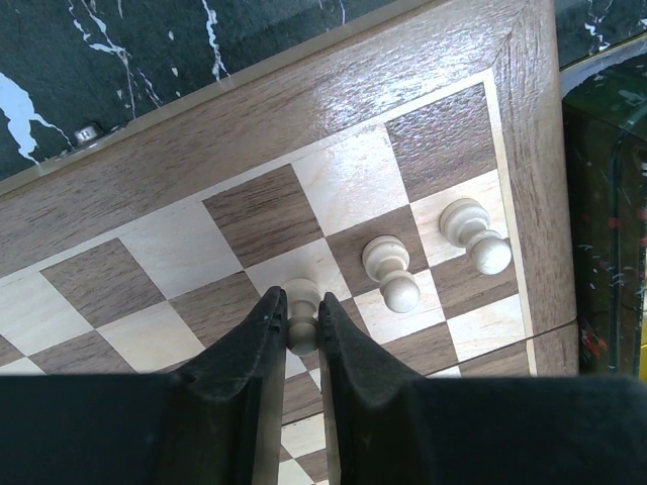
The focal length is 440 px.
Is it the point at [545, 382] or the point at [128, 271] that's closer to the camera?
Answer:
Of the point at [545, 382] and the point at [128, 271], the camera is closer to the point at [545, 382].
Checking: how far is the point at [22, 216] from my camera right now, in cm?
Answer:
Along the camera's viewing axis, the point at [22, 216] is 13.0 cm out.
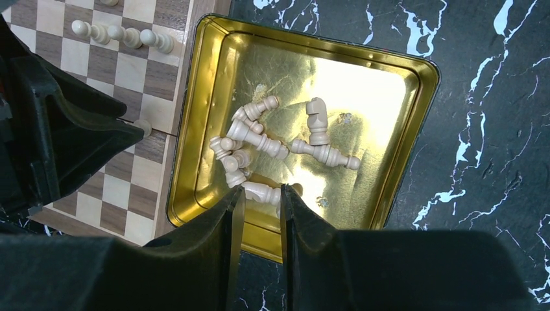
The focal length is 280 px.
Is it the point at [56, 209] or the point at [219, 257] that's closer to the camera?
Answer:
Of the point at [56, 209] and the point at [219, 257], the camera is closer to the point at [219, 257].
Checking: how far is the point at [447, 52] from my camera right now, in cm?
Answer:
Along the camera's viewing axis, the point at [447, 52] is 21.3 cm out.
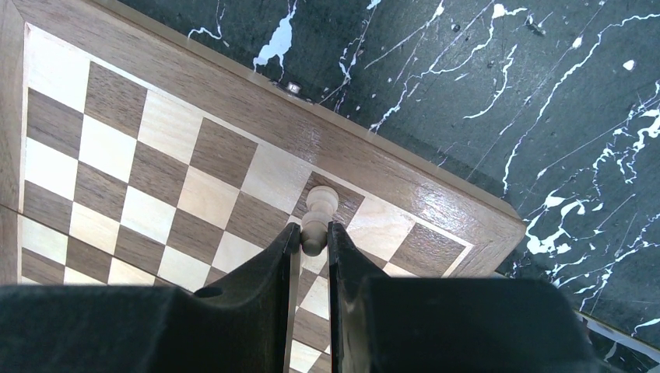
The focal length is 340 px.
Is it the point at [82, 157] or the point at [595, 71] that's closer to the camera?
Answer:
Of the point at [82, 157] and the point at [595, 71], the camera is closer to the point at [595, 71].
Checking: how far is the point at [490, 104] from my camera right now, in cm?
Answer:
Along the camera's viewing axis, the point at [490, 104] is 17.2 cm out.
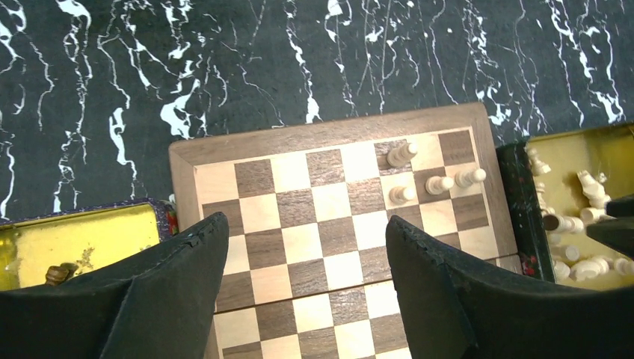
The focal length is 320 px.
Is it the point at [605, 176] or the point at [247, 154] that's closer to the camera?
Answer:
Of the point at [605, 176] and the point at [247, 154], the camera is closer to the point at [247, 154].
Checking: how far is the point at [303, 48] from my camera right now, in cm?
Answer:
Along the camera's viewing axis, the point at [303, 48] is 31.4 cm out.
